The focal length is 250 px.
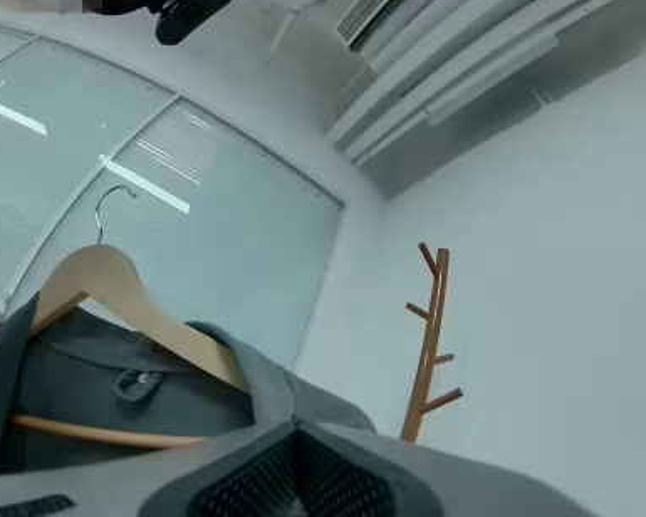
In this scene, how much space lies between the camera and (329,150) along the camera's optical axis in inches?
72.36

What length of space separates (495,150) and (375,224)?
2.807 feet

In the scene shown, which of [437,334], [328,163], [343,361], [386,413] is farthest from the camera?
[328,163]

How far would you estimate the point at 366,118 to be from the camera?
176.7cm

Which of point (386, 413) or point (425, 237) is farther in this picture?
point (425, 237)

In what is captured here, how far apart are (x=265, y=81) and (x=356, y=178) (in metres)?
1.05

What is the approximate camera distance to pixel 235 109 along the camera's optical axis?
1.48 m

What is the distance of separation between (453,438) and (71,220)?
1537 millimetres

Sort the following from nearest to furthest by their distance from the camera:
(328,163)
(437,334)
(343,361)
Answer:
(437,334) → (343,361) → (328,163)

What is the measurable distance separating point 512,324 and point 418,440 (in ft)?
1.54

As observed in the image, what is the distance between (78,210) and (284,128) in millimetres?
1326

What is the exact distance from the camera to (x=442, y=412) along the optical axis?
68.1 centimetres

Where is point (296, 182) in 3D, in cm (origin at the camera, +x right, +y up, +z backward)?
(-15.3, 45.2, -148.5)

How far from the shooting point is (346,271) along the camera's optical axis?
4.633 ft

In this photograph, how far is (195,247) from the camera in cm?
100.3

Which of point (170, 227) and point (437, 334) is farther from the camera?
point (170, 227)

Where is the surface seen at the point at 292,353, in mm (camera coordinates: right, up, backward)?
(-131, -420, -1065)

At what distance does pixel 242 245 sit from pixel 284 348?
0.51 meters

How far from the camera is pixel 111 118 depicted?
99.0cm

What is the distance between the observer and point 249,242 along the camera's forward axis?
45.69 inches

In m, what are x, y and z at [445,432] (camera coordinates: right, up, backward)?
(0.387, -0.510, -0.626)

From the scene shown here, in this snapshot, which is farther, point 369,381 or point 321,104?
point 321,104

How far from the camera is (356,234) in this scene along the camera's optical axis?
1.60 meters
